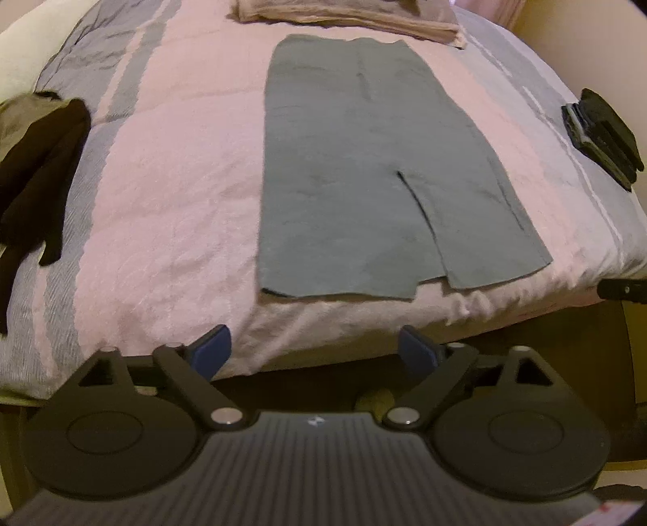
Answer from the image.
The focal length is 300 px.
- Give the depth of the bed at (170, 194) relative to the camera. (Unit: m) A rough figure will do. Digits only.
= 0.39
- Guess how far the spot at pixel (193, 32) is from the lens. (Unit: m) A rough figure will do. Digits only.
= 0.60
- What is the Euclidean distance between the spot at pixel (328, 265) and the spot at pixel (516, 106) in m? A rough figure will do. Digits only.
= 0.78
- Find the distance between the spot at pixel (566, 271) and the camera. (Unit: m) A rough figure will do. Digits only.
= 0.43
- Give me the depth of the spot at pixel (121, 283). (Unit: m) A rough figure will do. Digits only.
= 0.32
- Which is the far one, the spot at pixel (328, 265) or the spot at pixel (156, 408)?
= spot at pixel (328, 265)
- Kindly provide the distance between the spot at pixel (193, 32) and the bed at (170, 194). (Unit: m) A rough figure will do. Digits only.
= 0.61
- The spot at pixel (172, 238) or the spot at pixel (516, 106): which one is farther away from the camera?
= spot at pixel (516, 106)
